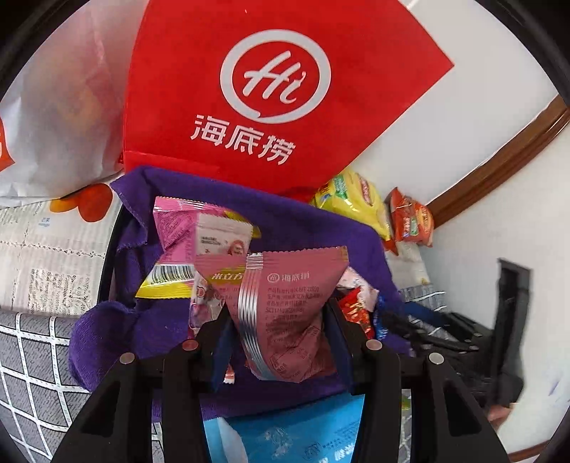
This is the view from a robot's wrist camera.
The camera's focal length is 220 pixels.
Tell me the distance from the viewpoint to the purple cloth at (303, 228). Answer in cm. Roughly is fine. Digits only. 27
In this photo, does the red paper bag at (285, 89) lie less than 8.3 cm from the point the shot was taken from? No.
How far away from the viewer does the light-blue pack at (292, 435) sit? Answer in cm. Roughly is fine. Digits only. 11
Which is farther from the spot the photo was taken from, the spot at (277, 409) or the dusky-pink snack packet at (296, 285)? spot at (277, 409)
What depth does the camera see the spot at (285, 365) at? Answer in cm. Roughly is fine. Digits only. 10
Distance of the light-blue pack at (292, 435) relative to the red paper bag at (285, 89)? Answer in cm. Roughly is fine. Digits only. 25
